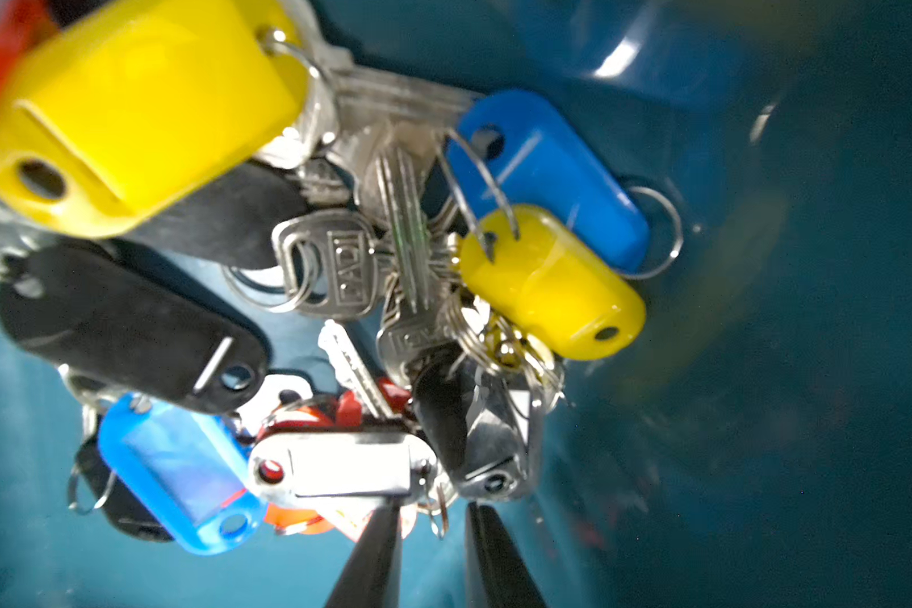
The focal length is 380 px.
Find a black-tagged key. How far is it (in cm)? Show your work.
Pixel: (82, 313)
Endpoints: (109, 383), (152, 283)
Size in the image = √((152 − 109)² + (383 − 283)²) = 109 px
Physical size ≈ 2.1 cm
Depth = focal length × physical size / size in the image = 380 × 2.1 / 109 = 7.3 cm
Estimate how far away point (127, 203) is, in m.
0.058
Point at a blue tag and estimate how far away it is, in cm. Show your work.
Pixel: (547, 171)
Endpoints: (484, 98), (631, 271)
Size in the image = √((631 − 484)² + (271 − 98)²) = 227 px
Physical size ≈ 4.5 cm
Depth = focal length × physical size / size in the image = 380 × 4.5 / 227 = 7.5 cm
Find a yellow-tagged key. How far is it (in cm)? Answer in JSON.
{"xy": [547, 284], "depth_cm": 7.5}
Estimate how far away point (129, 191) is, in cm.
5.7
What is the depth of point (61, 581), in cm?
12.6
